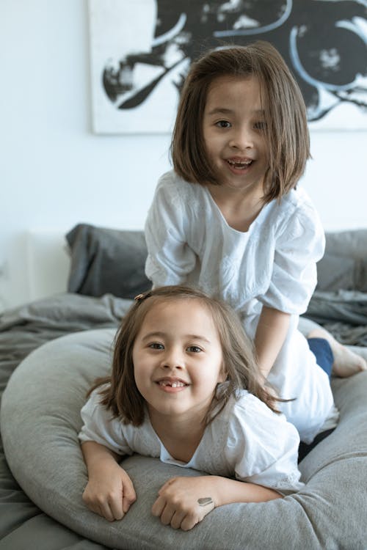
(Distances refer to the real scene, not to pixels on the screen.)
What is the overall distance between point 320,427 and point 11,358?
1.12m

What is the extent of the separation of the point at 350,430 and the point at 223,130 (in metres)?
0.71

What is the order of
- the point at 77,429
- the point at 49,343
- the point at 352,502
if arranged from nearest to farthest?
the point at 352,502 → the point at 77,429 → the point at 49,343

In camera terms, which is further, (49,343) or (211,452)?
(49,343)

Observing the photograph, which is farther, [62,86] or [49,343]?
[62,86]

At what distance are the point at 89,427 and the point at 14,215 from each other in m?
2.20

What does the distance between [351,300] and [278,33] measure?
1399 millimetres

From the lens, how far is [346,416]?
1556 millimetres

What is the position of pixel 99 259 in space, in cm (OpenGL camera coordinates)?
(-38, 7, -288)

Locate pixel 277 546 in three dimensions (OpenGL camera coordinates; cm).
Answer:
(15, -44, -102)

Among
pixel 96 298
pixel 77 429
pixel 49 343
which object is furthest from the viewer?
pixel 96 298

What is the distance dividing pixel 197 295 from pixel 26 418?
1.70 ft

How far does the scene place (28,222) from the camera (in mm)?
3342

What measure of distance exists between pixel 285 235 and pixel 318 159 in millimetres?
1921

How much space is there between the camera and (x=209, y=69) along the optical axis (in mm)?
1330

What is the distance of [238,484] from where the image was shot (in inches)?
45.9

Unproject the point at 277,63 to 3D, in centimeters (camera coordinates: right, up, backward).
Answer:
(20, 44, -133)

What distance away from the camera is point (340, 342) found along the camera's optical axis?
2.30 m

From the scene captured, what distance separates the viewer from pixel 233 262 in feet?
4.79

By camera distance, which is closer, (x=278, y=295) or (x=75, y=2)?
(x=278, y=295)

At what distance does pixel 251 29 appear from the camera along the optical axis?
10.1 feet

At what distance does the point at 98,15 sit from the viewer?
3.08 meters

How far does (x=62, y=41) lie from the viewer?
3.16 metres
